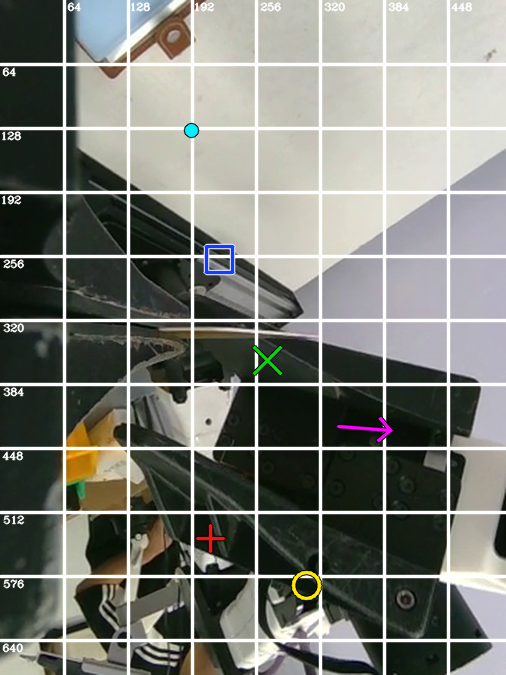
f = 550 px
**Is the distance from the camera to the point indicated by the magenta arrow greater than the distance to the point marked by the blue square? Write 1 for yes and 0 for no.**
0

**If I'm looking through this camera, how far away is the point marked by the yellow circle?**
approx. 19.5 cm

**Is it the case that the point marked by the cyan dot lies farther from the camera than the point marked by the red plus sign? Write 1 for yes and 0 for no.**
1

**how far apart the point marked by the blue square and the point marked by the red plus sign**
approx. 43.9 cm

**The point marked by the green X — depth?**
approx. 20.8 cm

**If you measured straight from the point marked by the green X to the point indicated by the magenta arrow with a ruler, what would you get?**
approx. 5.9 cm

